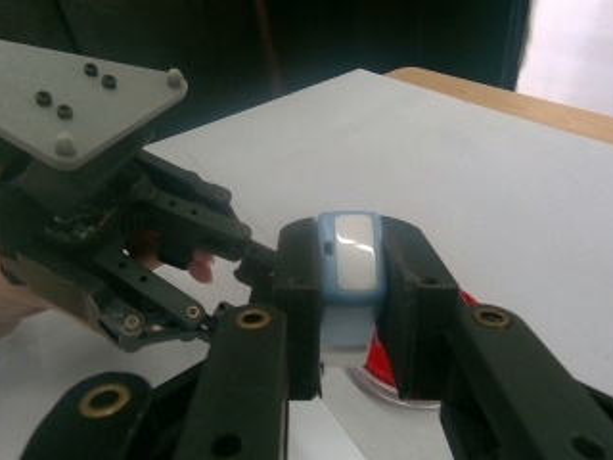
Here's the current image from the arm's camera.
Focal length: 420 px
Please tell me the depth of the spot at pixel (566, 131) as seen from the camera. Use a full sentence.
Answer: The camera depth at the spot at pixel (566, 131) is 392 mm.
Need to know the nearer one: the spot at pixel (159, 25) or the spot at pixel (29, 181). Use a full sentence.
Answer: Looking at the spot at pixel (159, 25) and the spot at pixel (29, 181), the camera sits closer to the spot at pixel (29, 181).
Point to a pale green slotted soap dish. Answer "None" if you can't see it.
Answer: None
Point to a white panel. Answer "None" if you can't see it.
Answer: (355, 259)
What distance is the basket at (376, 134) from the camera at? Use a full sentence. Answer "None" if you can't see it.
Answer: None
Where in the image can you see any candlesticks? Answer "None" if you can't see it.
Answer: None
